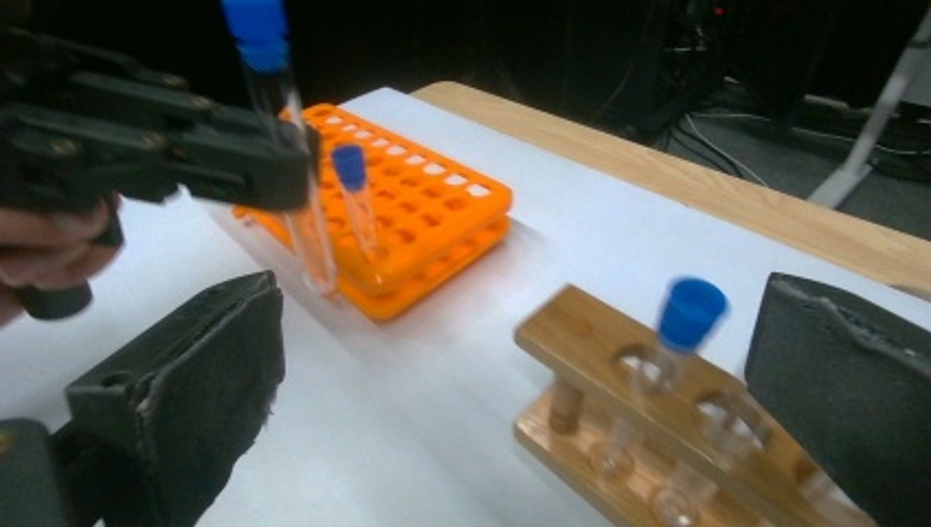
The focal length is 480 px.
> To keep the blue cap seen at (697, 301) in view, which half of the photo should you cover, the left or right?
Left
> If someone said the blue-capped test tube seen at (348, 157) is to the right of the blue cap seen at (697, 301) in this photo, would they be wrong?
Yes
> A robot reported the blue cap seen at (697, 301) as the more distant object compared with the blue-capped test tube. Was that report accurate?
No
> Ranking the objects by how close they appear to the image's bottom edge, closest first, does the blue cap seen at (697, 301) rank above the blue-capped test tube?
Yes
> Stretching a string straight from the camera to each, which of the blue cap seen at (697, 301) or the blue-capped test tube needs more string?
The blue-capped test tube
